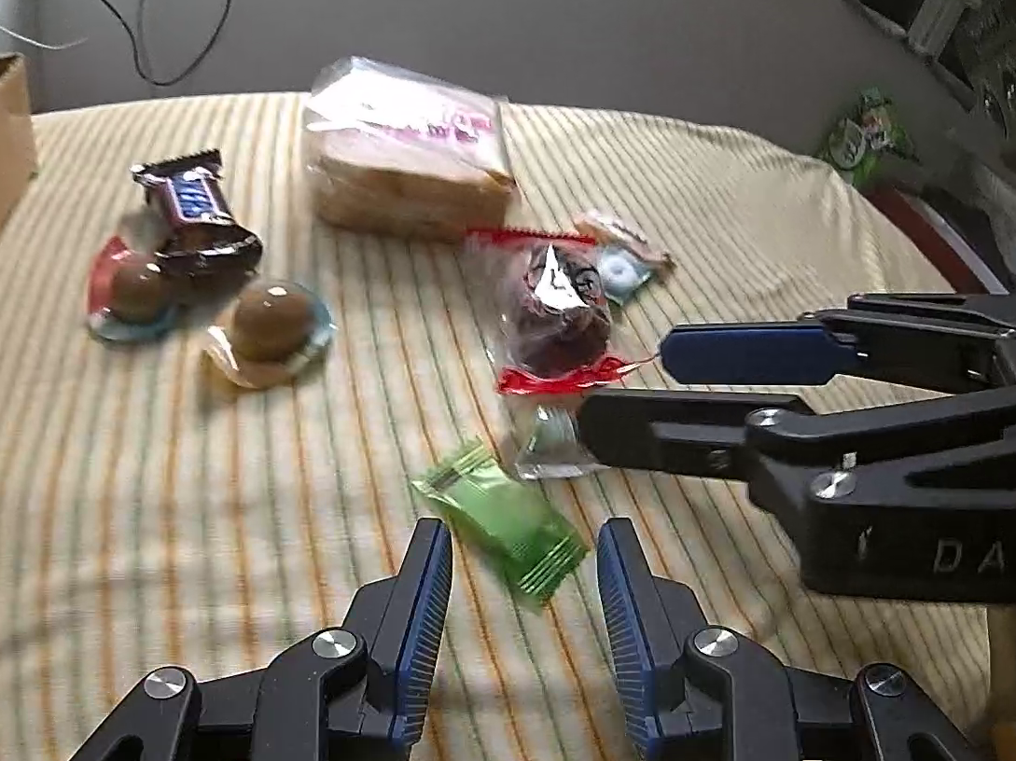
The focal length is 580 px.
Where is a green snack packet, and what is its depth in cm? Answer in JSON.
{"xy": [533, 544], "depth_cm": 14.8}
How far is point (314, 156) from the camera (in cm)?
20.0
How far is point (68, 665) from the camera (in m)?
0.092
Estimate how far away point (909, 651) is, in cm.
15.6
